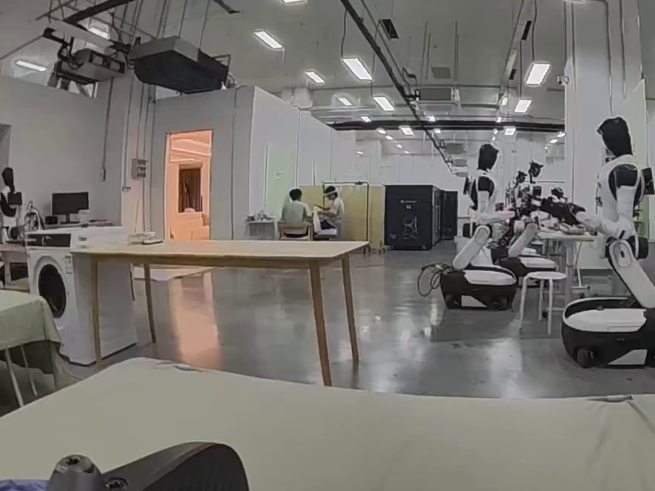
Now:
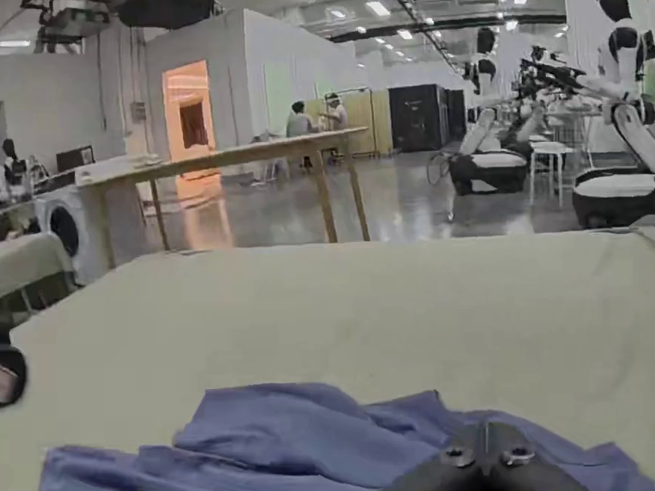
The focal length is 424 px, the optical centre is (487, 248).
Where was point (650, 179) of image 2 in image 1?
[639, 314]
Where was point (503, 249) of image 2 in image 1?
[500, 415]
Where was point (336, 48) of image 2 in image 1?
[338, 136]
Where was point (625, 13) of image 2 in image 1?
[626, 148]
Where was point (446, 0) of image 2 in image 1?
[450, 102]
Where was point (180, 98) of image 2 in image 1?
[181, 160]
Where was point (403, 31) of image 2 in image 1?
[404, 127]
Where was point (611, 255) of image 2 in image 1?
[606, 435]
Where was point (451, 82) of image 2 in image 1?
[447, 183]
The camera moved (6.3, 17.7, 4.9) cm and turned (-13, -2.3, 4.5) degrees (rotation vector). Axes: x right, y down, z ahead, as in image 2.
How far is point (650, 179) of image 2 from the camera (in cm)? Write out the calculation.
In image 1: (639, 314)
Lens distortion: too large to triangulate
Depth by eye: about 236.7 cm
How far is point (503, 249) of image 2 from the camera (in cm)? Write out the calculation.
In image 1: (500, 415)
Lens distortion: too large to triangulate
Depth by eye: about 98.3 cm
